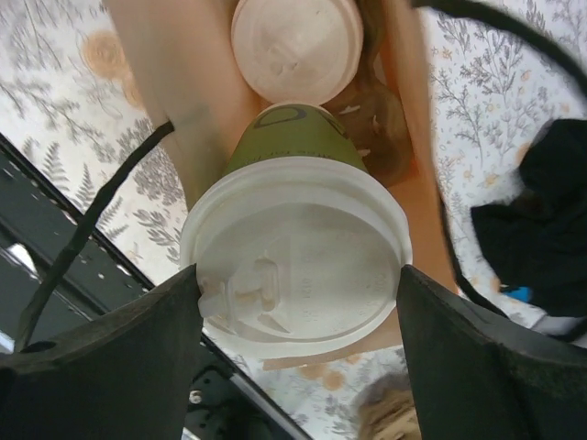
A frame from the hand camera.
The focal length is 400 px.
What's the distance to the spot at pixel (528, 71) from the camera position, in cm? Around 51.4 centimetres.
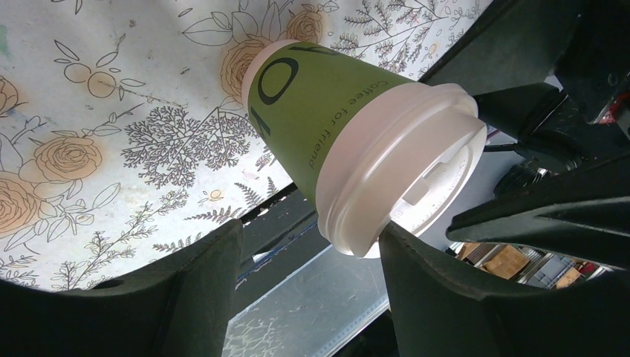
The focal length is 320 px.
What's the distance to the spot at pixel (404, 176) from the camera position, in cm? Around 10.8 centimetres.
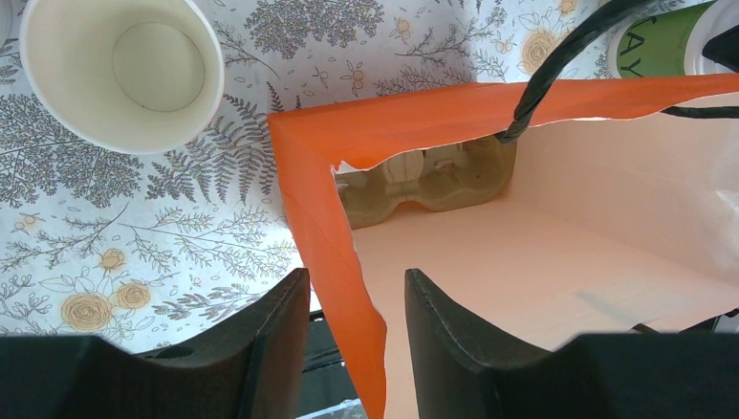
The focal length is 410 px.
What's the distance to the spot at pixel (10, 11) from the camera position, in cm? Around 28.1 centimetres.
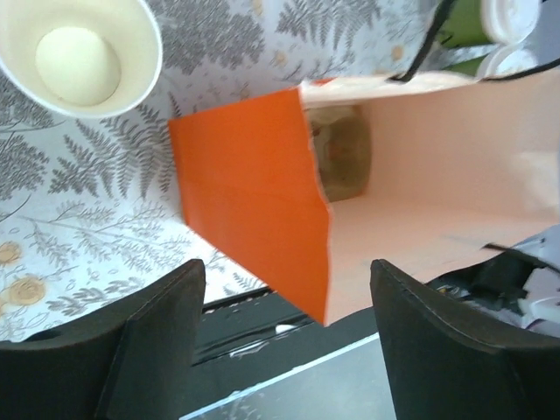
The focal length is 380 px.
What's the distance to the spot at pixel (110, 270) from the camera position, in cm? Around 38.4 centimetres.
